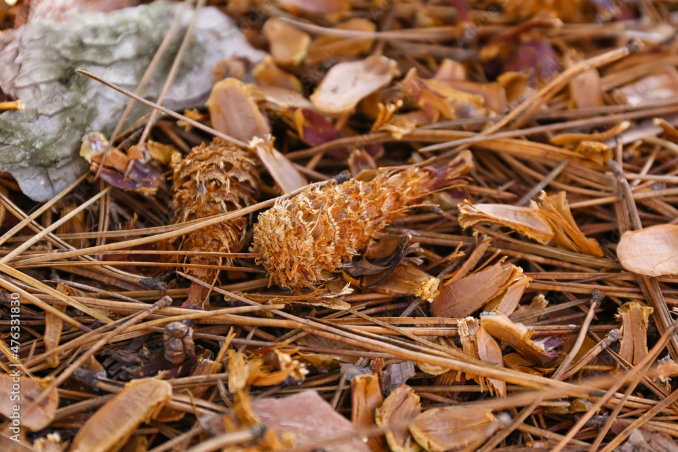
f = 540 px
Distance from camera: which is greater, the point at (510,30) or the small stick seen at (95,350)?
the point at (510,30)
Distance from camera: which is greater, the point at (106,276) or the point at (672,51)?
the point at (672,51)
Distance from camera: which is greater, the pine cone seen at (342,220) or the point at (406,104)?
the point at (406,104)
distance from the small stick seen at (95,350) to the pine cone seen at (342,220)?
5.6 centimeters
